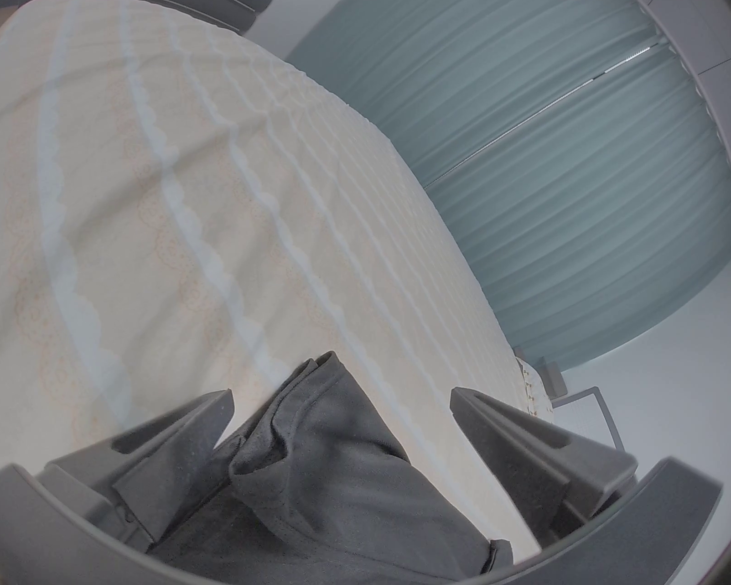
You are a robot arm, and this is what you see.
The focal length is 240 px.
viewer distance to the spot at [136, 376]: 7cm.
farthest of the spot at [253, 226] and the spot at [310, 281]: The spot at [310, 281].
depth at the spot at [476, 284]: 106cm.
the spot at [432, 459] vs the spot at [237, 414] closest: The spot at [237, 414].
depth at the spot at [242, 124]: 19cm.
